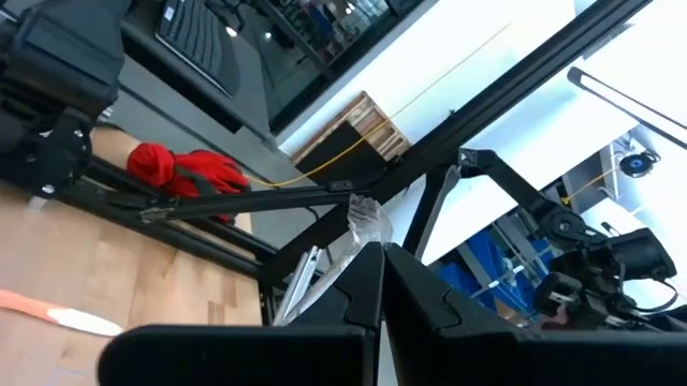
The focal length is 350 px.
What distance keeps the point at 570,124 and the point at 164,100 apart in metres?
3.131

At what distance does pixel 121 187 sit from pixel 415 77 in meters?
3.227

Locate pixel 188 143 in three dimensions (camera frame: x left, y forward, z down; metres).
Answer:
(1.093, 2.388, -0.369)

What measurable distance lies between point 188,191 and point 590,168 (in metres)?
5.351

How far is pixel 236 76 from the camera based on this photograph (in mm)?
873

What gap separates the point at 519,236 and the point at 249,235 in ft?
12.040

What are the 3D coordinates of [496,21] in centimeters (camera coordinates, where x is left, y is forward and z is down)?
(-132.6, 305.3, -155.0)

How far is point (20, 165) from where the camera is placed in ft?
1.089

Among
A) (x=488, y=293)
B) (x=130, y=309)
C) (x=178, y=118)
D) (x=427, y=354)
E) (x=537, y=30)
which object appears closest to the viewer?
(x=427, y=354)

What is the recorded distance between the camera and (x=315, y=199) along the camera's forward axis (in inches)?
18.54

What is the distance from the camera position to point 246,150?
117.43 inches

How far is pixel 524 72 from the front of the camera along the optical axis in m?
0.421

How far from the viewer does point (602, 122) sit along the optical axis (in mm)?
2797

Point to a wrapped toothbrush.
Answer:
[360,232]

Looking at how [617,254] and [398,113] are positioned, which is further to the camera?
[398,113]

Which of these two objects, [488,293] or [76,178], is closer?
[76,178]

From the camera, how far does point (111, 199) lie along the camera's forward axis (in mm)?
398

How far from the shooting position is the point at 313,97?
3503mm
